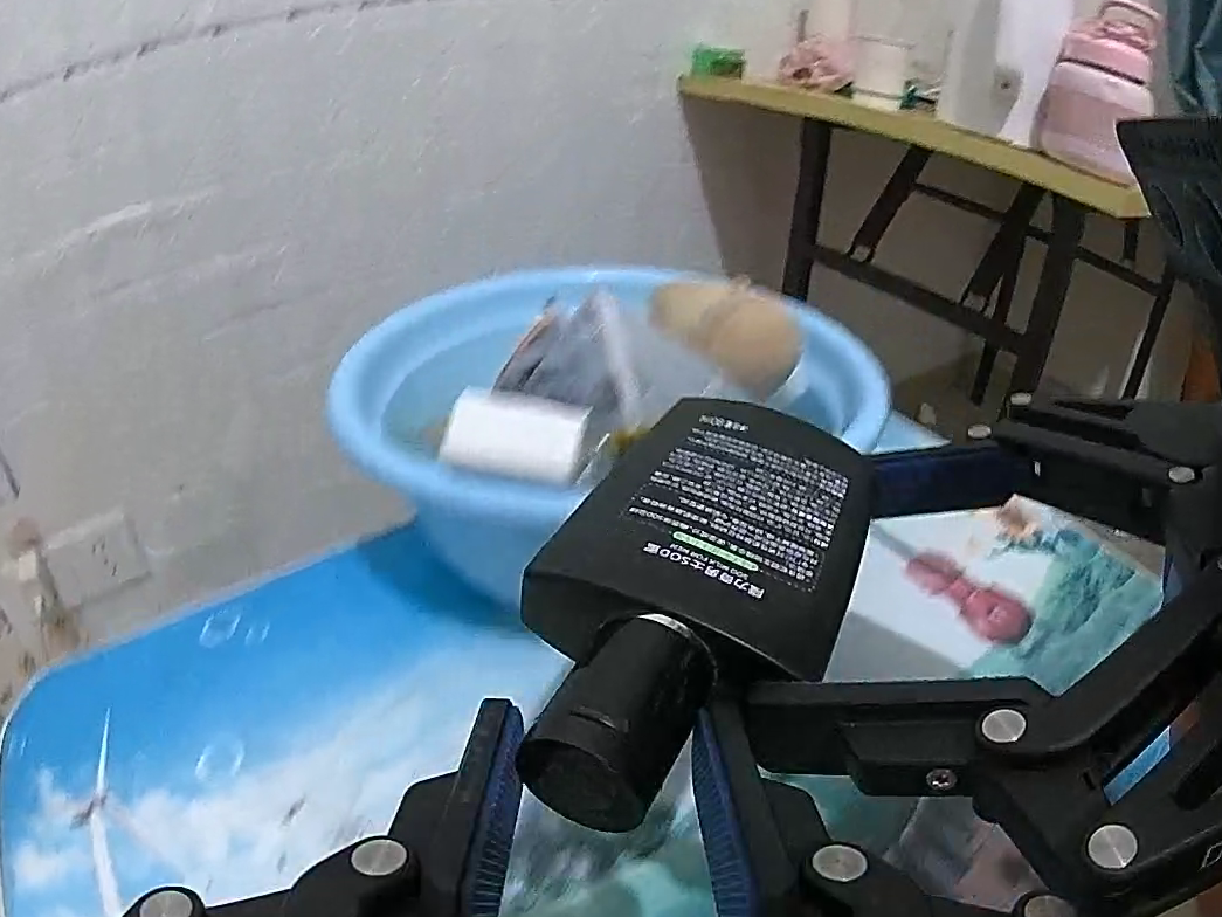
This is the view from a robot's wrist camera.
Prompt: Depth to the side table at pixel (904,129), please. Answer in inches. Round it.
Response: Maybe 23 in.

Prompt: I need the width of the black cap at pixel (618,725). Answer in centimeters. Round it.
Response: It's about 2 cm across.

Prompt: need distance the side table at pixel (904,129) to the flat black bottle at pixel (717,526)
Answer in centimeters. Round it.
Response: I'd say 67 cm.

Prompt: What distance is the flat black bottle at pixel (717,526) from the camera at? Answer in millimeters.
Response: Roughly 134 mm from the viewpoint.

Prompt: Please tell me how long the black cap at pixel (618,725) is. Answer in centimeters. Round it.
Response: That's around 4 cm.

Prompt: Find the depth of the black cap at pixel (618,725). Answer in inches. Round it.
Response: It's 4 in away.

